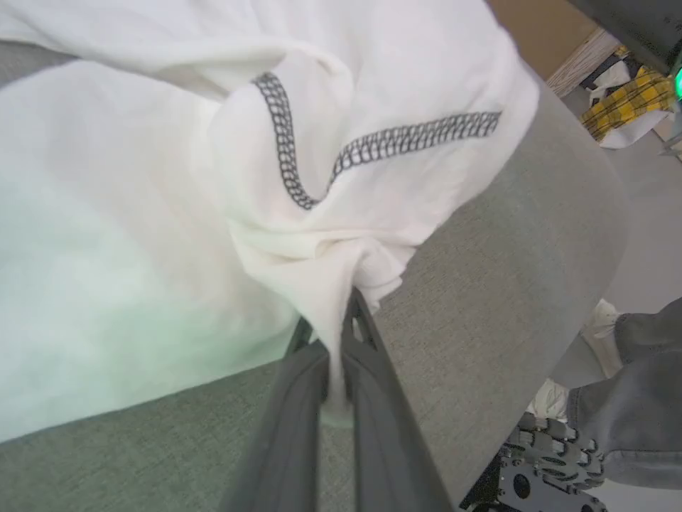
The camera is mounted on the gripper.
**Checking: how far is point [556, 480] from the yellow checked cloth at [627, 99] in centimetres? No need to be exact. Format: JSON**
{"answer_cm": 124}

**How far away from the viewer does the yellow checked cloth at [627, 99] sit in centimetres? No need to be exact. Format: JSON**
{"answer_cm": 106}

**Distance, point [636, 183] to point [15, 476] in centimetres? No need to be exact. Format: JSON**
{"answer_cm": 177}

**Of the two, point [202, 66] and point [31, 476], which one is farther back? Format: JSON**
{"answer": "point [202, 66]"}

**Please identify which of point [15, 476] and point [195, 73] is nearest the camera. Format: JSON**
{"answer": "point [15, 476]"}

